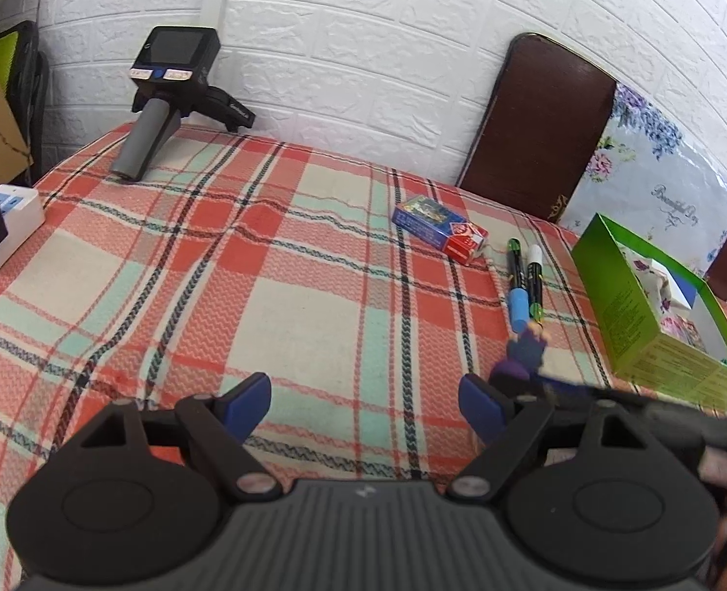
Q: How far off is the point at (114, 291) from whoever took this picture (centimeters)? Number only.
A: 21.3
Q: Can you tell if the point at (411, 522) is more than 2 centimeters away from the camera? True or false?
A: True.
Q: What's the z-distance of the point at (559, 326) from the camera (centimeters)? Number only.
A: 30.2
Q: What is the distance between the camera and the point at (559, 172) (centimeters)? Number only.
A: 44.4
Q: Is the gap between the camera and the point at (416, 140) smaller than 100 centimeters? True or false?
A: True.
